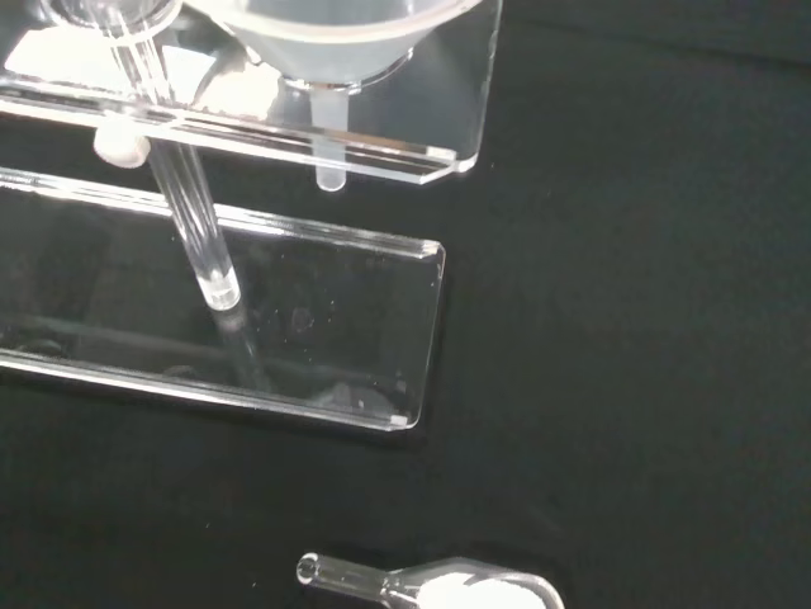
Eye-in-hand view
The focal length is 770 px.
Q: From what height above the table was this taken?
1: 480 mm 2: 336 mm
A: 2
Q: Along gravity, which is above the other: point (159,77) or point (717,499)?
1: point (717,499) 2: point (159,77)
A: 2
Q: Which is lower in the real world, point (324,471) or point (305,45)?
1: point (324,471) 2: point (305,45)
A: 1
